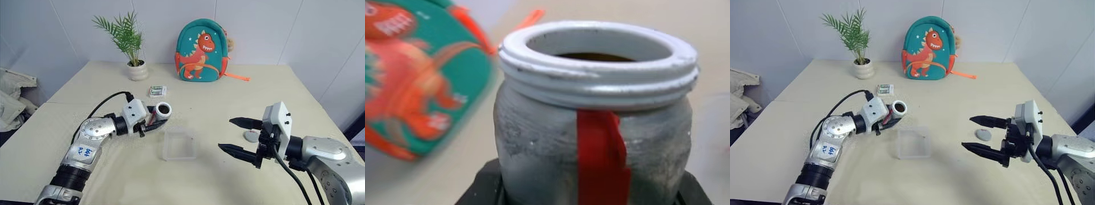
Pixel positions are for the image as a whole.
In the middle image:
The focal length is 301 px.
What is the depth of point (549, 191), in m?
0.060
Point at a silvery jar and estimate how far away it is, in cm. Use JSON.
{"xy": [595, 181], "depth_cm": 5.7}
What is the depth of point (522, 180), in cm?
6.3
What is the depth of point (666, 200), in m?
0.065
